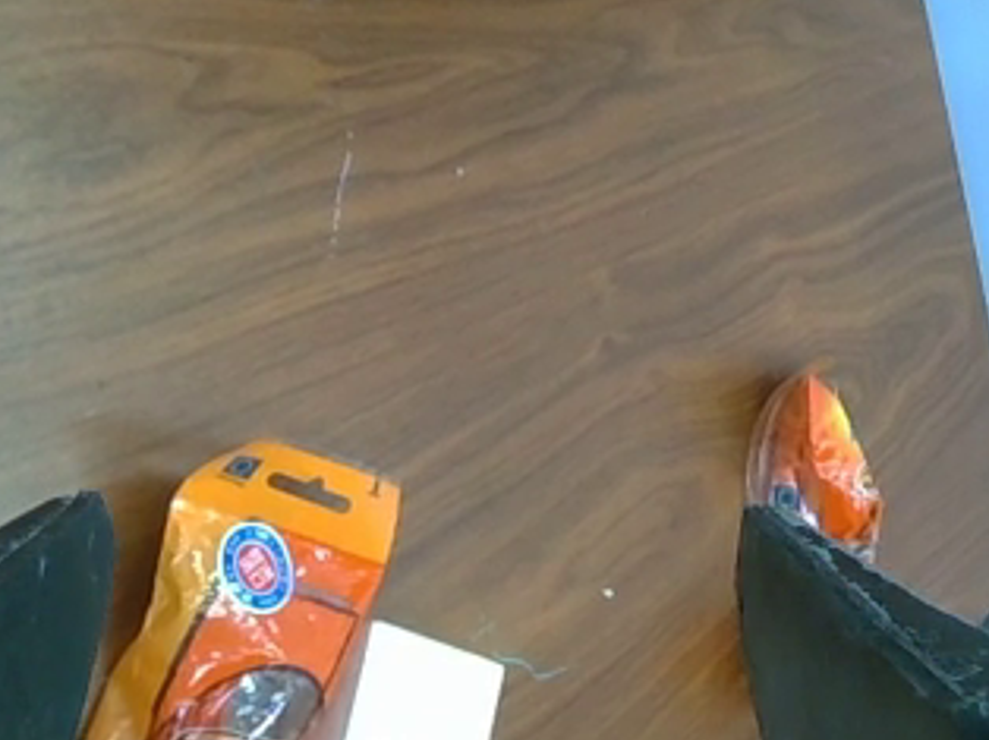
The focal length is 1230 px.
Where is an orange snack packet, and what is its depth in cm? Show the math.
Pixel: (814, 470)
Opposite edges: (759, 426), (875, 483)
Apparent size = √((875 - 759)² + (483 - 426)²) = 129 px
Physical size ≈ 5.7 cm
Depth = focal length × physical size / apparent size = 1230 × 5.7 / 129 = 54.3 cm
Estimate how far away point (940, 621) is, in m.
0.102
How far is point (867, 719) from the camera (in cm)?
9.7
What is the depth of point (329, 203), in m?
0.401
